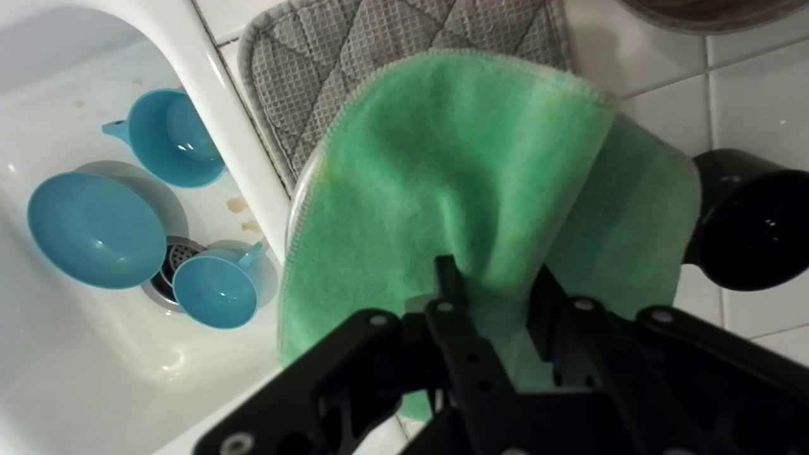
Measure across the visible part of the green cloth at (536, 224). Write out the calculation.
True size ~ 14.8 cm
Edge pixels: (306, 199), (687, 241)
Size in pixels = sqrt((687 - 306)**2 + (241 - 199)**2) = 383 px
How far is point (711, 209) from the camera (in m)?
0.26
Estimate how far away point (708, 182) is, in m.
0.27
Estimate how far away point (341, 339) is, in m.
0.11
